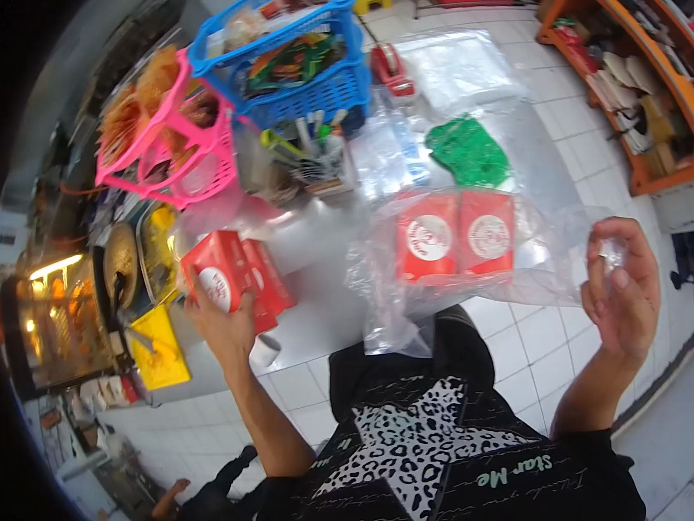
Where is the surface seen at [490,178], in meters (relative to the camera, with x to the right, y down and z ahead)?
(0.296, -0.177, 0.484)

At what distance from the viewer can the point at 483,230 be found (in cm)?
44.8

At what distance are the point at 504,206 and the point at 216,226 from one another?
617 mm

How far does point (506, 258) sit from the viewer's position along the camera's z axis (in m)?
0.450

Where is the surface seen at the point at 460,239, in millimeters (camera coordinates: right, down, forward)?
(211, -40, 465)

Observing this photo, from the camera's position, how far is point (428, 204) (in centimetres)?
46.9

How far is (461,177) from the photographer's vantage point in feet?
1.715

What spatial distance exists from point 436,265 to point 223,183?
537 millimetres

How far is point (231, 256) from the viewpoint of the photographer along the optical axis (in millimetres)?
391

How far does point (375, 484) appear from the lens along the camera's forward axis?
178 mm

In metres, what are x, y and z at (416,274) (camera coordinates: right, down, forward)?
(0.122, 0.024, 0.455)

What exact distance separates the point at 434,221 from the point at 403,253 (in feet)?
0.270

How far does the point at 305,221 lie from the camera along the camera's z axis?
821mm

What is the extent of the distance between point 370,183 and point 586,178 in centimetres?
152.0

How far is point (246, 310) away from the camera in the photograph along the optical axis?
35.1 cm

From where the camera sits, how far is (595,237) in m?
0.147
